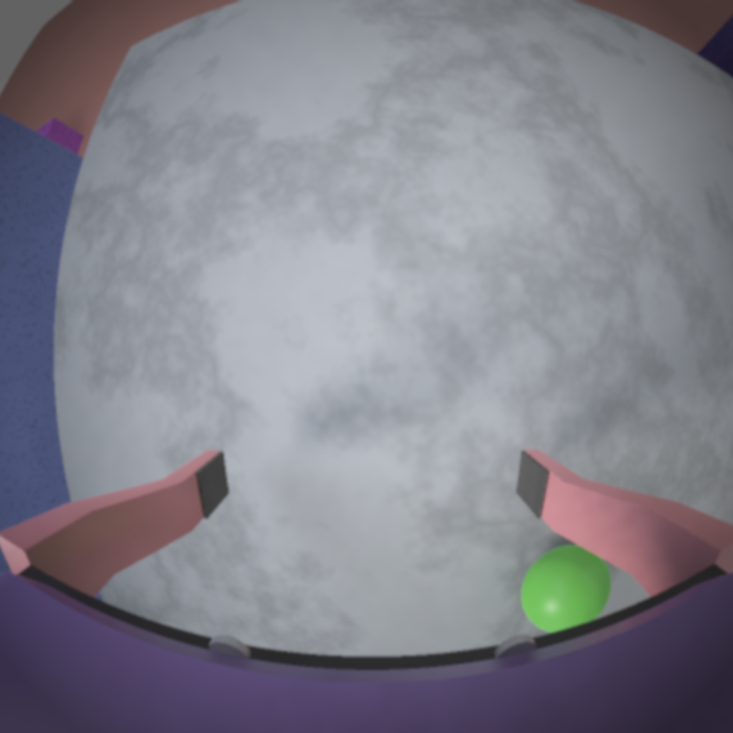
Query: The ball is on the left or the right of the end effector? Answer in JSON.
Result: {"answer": "right"}
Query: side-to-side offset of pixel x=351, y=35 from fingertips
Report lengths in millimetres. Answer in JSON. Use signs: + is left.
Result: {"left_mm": 11}
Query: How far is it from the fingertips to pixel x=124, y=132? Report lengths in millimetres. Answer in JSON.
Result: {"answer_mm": 255}
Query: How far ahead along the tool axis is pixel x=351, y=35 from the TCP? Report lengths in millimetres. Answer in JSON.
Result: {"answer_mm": 38}
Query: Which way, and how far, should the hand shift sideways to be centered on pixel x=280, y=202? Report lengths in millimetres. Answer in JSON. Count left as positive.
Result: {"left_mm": 41}
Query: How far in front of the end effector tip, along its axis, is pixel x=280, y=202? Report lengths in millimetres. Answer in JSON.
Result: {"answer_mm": 34}
